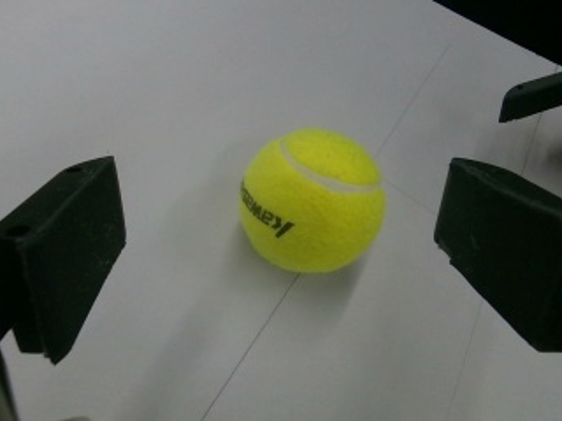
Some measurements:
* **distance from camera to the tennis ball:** 147 mm
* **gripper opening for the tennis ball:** 60 mm
